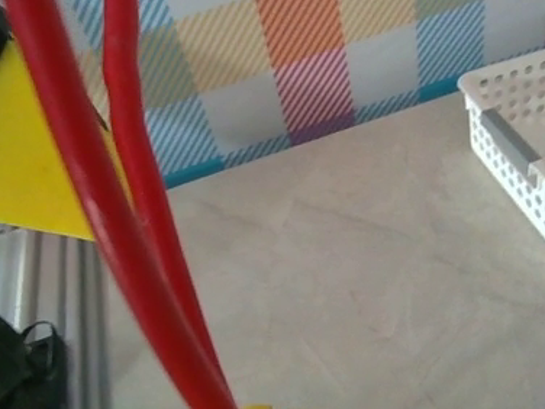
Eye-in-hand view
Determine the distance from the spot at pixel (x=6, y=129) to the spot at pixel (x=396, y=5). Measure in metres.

0.558 meters.

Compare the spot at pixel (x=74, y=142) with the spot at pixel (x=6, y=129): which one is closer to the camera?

The spot at pixel (x=74, y=142).

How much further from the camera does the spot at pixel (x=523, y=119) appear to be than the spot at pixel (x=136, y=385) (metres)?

0.117 meters.

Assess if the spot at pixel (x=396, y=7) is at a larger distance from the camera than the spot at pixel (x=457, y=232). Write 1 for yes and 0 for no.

1

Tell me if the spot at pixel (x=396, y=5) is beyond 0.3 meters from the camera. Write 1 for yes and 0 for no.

1

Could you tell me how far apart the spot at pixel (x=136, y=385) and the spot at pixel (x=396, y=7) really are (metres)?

0.481 meters.

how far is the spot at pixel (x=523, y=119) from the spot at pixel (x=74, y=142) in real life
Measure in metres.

0.599 meters.

